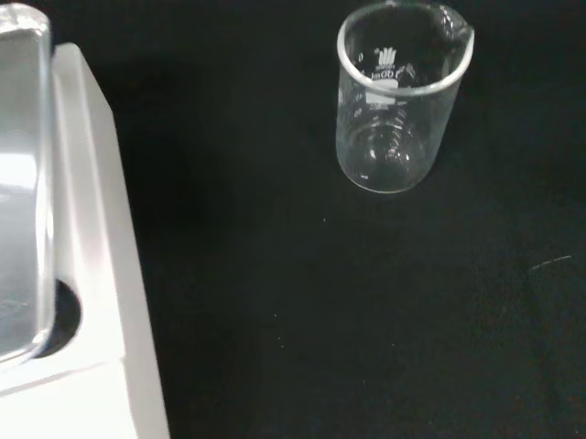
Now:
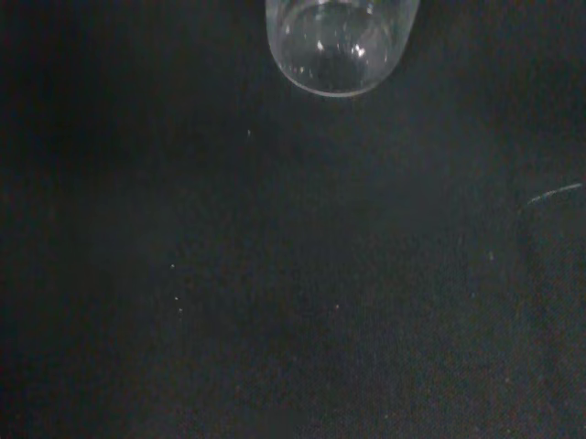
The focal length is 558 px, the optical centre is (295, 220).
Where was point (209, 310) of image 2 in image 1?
[303, 345]
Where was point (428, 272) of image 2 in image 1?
[457, 319]
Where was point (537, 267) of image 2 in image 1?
[538, 316]
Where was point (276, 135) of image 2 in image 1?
[345, 222]
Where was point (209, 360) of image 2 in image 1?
[304, 380]
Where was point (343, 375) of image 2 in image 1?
[399, 392]
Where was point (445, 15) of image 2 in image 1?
[465, 133]
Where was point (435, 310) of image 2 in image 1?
[464, 347]
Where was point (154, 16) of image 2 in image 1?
[257, 140]
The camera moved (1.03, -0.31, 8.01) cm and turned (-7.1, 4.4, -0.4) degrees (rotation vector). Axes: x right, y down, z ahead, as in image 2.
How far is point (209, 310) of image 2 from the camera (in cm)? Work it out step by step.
In image 1: (303, 345)
Lens distortion: small
Corrected for the turn = (303, 345) rotated by (7.1, -4.4, 0.4) degrees = (260, 274)
Parallax in x = 260 - 209 = 51 px
Pixels from centre = 260 - 295 = -35 px
Depth = (focal length * move right - pixels from centre * move ahead) / parallax = (558 * 1.03 - (-35) * 8.01) / 51 = (574.74 - (-280.35)) / 51 = 855.09 / 51 = 16.8 cm
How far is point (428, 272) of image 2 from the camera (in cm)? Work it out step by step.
In image 1: (457, 319)
Lens distortion: small
Corrected for the turn = (457, 319) rotated by (7.1, -4.4, 0.4) degrees = (409, 249)
Parallax in y = 249 - 272 = -23 px
Pixels from centre = 249 - 220 = 29 px
Depth = (focal length * move down - pixels from centre * move ahead) / parallax = (558 * (-0.31) - 29 * 8.01) / (-23) = (-172.98 - 232.29) / (-23) = -405.27 / (-23) = 17.6 cm
